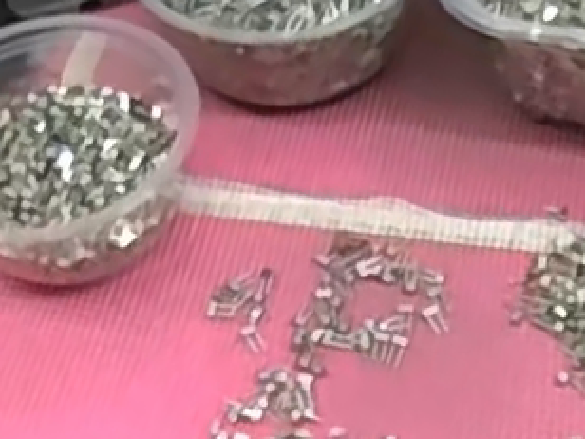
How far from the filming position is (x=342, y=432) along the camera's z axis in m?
0.432

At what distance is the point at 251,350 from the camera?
1.508ft

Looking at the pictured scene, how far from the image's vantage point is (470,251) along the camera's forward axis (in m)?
0.479

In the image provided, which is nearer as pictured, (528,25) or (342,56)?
(528,25)

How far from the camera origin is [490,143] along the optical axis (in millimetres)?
515

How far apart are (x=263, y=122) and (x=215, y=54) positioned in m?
0.041

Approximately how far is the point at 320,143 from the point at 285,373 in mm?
124

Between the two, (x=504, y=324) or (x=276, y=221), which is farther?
(x=276, y=221)

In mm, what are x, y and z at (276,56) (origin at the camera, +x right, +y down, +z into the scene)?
(-7, -68, 495)

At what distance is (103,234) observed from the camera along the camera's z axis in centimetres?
46.2

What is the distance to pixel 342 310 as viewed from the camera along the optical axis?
465 millimetres

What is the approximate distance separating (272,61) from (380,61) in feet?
0.184

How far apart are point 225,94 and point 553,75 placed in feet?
0.471

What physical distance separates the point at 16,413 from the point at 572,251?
22.7 cm

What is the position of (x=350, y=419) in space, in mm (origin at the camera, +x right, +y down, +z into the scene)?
(22, 74, 436)

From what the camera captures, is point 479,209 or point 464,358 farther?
point 479,209

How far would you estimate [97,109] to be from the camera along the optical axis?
0.501 metres

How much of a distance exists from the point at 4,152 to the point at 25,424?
114 mm

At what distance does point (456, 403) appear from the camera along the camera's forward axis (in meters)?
0.437

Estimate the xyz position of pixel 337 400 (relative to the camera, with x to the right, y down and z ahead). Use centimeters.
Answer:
(1.7, 6.8, 44.2)

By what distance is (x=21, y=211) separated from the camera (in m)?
0.470
